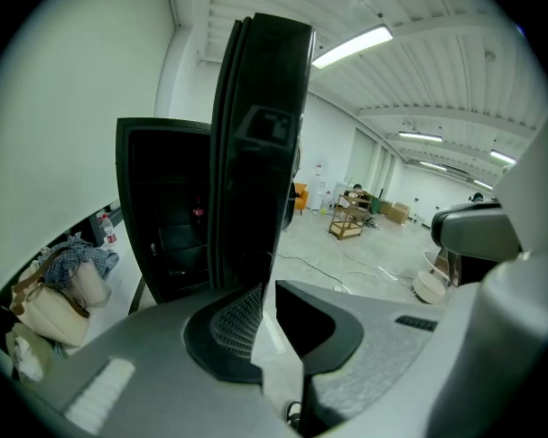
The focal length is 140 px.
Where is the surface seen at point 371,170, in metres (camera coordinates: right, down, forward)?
(3.464, -1.701, 4.089)

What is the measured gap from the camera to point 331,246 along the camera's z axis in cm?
191.1

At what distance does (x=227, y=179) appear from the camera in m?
0.085

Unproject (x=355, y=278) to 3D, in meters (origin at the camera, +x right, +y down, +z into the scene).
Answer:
(0.895, 0.662, 1.321)

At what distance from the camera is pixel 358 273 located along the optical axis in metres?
1.411

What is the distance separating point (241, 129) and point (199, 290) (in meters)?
0.911

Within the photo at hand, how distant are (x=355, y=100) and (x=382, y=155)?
9.265ft

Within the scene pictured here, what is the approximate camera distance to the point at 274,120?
0.073 m

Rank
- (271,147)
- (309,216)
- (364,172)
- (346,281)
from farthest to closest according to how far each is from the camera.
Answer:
(364,172), (309,216), (346,281), (271,147)

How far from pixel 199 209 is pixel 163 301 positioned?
44.4 centimetres

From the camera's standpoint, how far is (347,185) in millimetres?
3577

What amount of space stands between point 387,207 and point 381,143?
235.6 cm

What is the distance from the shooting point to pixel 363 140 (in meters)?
3.434

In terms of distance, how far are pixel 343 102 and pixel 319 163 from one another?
1.702 meters

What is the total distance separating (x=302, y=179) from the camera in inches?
123.81

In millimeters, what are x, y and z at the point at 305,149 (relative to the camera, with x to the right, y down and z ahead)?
(724, -1575, 2845)

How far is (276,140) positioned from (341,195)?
228.3 cm

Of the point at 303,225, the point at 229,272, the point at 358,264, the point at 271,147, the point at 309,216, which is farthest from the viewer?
the point at 309,216

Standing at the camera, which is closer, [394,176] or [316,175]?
[316,175]

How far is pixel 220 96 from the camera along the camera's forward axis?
0.066 meters

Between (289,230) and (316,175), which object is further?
(316,175)

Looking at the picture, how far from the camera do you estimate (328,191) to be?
3.625 m

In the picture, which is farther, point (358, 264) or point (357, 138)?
point (357, 138)
